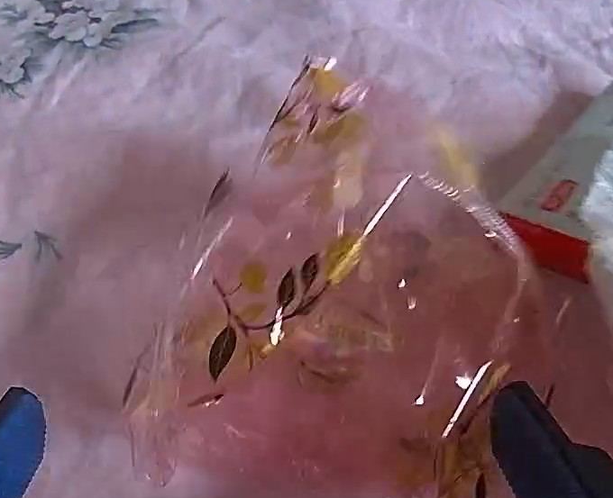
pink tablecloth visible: Yes.
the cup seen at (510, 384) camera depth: Not in view.
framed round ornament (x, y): Not found.
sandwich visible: No.
